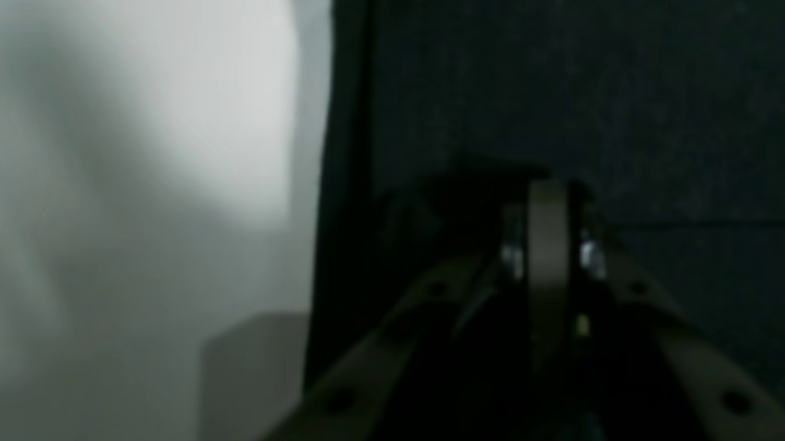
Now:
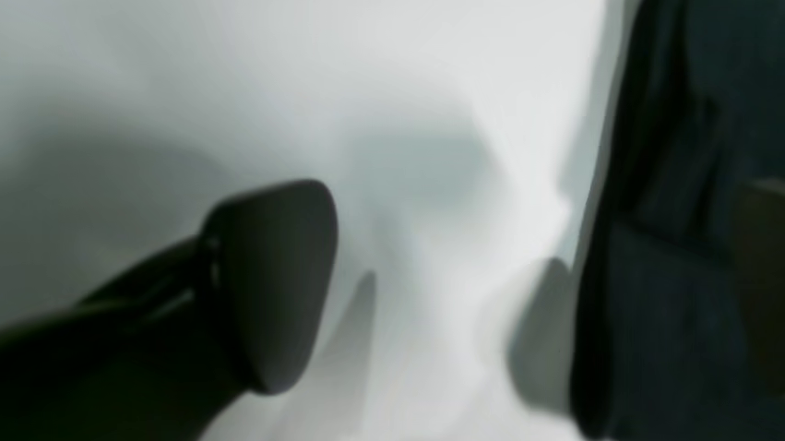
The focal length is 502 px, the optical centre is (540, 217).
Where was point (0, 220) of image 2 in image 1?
out of view
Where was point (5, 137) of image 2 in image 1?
out of view
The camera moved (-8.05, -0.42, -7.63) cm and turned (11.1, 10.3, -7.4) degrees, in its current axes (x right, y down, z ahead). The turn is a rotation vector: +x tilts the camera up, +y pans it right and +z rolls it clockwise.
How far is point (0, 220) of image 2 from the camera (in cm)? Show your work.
In image 1: out of view, so can't triangulate
Estimated depth ≈ 14.6 cm
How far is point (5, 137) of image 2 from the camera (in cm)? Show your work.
In image 1: out of view, so can't triangulate
Estimated depth ≈ 15.0 cm
